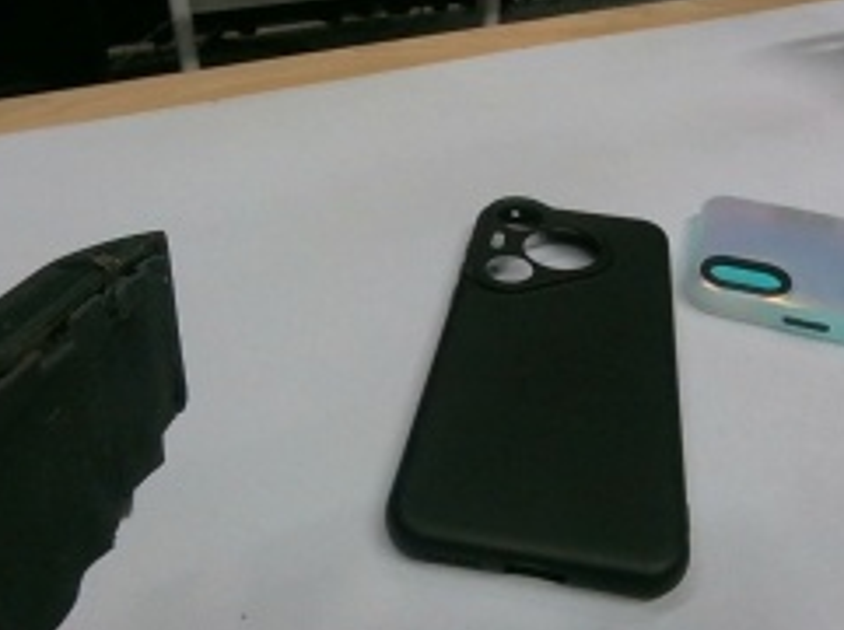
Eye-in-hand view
How wide does the black phone case at (548, 397) measure? Answer in cm. Answer in JSON. Answer: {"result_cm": 7.4}
Estimate how far from the lens the black phone case at (548, 397) is. Answer in cm. Answer in JSON. Answer: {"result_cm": 22.8}
What is the Euclidean distance between the iridescent case at (824, 278) and the black phone case at (548, 397)? Answer in cm. Answer in JSON. Answer: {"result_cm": 13.0}
